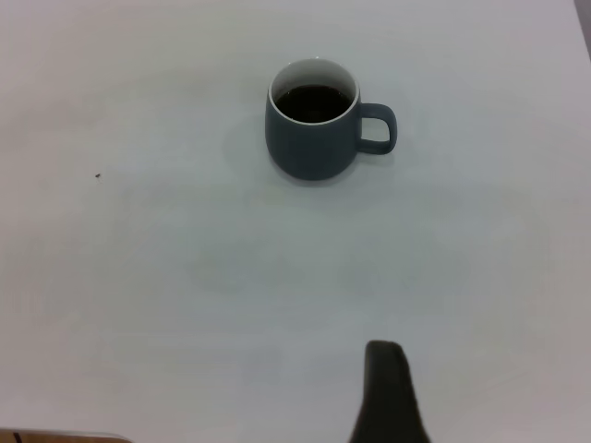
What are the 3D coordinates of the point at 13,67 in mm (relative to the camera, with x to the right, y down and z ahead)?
(-295, -169, 604)

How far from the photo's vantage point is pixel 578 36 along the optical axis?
2.095 feet

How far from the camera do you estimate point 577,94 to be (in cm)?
59.8

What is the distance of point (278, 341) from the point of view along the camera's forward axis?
0.467m

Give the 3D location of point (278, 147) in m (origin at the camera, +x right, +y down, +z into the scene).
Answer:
(-0.011, -0.073, 0.518)

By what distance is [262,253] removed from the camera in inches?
19.93

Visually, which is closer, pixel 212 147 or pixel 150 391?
pixel 150 391

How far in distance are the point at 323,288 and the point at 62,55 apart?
0.385 meters

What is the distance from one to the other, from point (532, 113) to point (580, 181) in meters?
0.088

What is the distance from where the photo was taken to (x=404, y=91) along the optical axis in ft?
1.956

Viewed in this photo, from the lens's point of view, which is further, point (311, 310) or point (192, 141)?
point (192, 141)

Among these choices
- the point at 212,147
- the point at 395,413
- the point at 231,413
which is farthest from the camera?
the point at 212,147

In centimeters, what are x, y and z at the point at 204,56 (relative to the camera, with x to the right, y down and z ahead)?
(-9.4, -18.6, 61.8)

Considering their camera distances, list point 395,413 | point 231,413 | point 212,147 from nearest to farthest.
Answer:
1. point 395,413
2. point 231,413
3. point 212,147

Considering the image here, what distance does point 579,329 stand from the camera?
47.6 cm

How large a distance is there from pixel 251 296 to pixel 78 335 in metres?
0.145

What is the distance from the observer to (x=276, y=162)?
1.804 ft

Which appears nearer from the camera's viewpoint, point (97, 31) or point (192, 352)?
point (192, 352)

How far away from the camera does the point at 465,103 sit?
589 millimetres

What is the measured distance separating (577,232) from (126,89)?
1.525ft

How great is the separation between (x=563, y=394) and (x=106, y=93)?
20.09 inches

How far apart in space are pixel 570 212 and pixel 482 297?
0.419 ft

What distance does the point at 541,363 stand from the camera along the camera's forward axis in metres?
0.462
